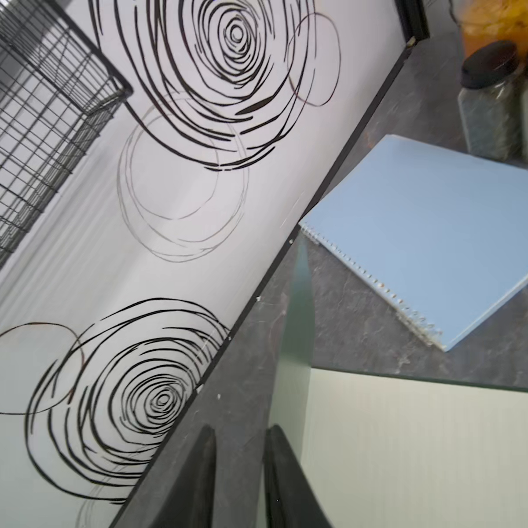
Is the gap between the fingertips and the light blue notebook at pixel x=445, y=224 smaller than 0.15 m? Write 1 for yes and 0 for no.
0
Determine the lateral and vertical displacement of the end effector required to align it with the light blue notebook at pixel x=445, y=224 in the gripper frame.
0.229 m to the right; 0.023 m down
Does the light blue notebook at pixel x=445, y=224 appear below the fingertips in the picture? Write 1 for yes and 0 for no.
0
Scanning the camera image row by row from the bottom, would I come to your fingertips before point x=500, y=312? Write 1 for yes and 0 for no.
1
